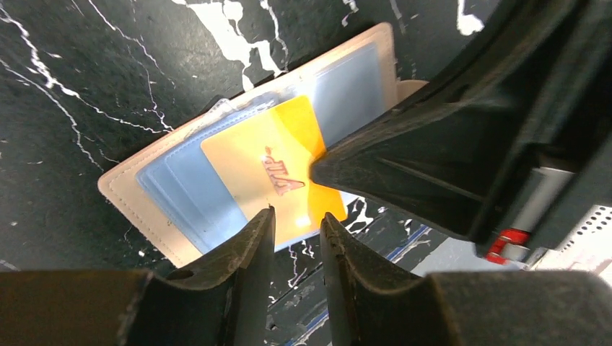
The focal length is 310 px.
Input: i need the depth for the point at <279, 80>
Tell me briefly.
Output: It's 148 mm away.
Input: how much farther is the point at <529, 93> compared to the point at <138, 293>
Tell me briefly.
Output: Depth difference is 68 mm.
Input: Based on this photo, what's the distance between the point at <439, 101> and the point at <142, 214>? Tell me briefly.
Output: About 138 mm apart.
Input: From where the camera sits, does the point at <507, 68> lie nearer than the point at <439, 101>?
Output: Yes
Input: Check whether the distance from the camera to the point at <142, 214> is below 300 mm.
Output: Yes
